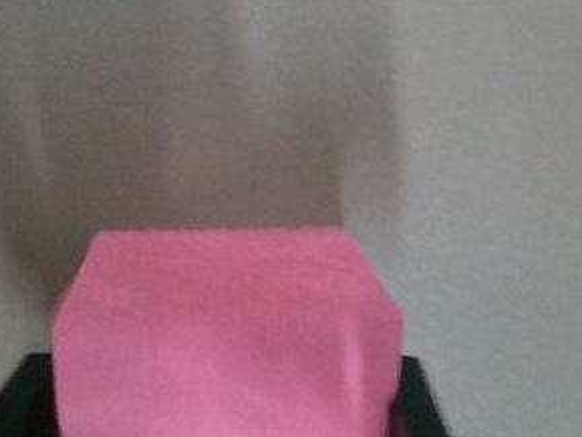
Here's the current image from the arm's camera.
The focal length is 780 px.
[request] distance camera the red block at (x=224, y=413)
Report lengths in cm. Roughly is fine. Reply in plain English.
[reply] Relative to the camera, the red block at (x=224, y=413) sits at a depth of 14 cm.
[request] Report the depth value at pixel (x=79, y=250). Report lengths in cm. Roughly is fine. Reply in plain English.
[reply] The distance between the lens and pixel (x=79, y=250) is 18 cm.
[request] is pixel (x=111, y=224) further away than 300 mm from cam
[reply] Nope.
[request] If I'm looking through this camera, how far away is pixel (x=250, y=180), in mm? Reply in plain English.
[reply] In camera coordinates, pixel (x=250, y=180) has a depth of 184 mm.
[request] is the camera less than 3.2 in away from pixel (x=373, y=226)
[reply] Nope.
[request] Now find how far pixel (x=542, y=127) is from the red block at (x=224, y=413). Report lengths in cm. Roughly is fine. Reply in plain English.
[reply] The 3D distance between the red block at (x=224, y=413) and pixel (x=542, y=127) comes to 10 cm.
